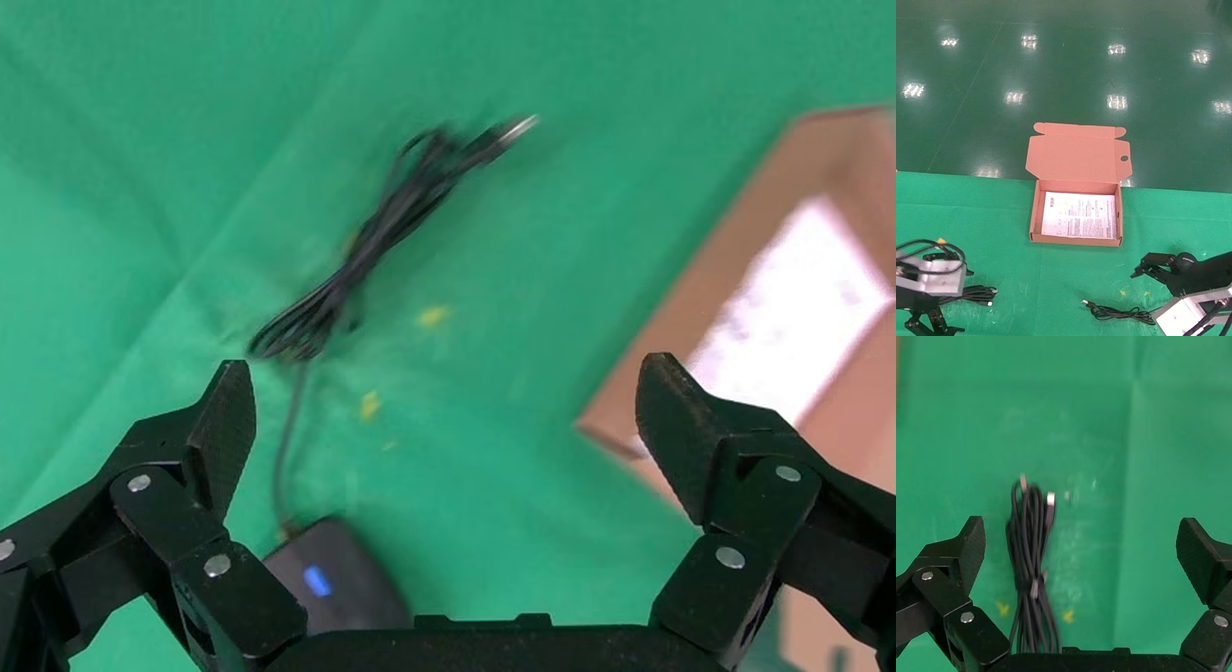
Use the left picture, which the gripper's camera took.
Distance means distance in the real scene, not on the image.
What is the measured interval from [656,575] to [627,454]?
13.2 cm

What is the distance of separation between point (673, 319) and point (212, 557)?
13.67 inches

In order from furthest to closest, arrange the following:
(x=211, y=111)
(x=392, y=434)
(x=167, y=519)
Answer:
(x=392, y=434) > (x=211, y=111) > (x=167, y=519)

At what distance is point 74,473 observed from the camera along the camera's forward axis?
270 millimetres

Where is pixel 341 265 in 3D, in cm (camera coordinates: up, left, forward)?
(3.5, 5.3, 30.0)

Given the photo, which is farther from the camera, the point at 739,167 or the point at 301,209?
the point at 739,167

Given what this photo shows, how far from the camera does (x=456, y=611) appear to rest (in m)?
0.38

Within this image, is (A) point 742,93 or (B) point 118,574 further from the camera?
(A) point 742,93

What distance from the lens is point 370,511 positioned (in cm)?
33.9

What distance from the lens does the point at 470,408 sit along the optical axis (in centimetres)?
35.0

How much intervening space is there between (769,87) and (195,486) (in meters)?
0.41

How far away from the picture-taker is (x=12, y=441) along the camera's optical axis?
257 millimetres

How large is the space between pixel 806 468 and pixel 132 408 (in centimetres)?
26.8

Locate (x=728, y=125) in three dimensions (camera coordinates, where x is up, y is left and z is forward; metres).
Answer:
(0.127, -0.169, 0.380)

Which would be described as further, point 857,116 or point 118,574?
point 857,116

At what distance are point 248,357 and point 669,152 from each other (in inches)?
10.48

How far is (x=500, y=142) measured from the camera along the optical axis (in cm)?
31.6

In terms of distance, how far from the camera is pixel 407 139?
301 mm

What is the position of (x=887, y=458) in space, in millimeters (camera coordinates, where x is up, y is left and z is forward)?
(-81, -290, 420)

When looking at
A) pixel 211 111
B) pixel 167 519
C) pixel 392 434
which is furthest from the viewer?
pixel 392 434

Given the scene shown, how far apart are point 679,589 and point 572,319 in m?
0.29

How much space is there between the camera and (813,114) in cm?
39.4

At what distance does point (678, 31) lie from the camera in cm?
35.0
